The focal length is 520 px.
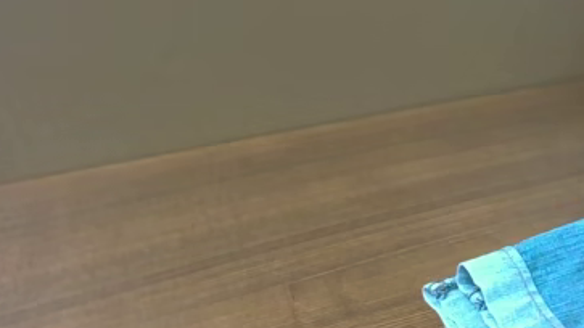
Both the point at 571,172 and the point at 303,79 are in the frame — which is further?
the point at 303,79

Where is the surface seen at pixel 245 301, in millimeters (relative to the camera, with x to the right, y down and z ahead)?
(-33, 99, 377)

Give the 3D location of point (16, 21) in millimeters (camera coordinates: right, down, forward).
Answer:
(-256, -133, 521)

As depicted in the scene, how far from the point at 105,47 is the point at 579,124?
0.52 meters

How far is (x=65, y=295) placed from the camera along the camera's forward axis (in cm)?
41.0

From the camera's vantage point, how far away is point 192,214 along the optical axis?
1.619 feet

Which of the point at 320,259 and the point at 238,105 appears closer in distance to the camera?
the point at 320,259

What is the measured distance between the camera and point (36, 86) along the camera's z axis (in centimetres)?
55.3

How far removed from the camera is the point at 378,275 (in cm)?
38.3

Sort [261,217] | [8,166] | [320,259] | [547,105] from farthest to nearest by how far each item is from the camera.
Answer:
[547,105], [8,166], [261,217], [320,259]

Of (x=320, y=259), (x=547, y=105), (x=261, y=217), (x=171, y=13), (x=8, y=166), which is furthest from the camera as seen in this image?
(x=547, y=105)

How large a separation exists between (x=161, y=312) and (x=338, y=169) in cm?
23.5

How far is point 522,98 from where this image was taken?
2.135 feet

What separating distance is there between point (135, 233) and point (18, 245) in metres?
0.10

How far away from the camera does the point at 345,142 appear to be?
59.5cm

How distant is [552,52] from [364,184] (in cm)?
35.8

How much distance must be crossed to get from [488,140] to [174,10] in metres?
0.36

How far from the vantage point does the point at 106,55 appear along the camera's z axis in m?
0.55

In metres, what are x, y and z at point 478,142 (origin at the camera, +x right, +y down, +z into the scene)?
(0.206, -0.024, 0.559)

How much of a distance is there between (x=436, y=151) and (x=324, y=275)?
228 mm

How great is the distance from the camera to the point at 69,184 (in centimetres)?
57.5

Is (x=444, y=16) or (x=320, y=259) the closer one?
(x=320, y=259)

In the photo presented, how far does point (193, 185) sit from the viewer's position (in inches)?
21.31
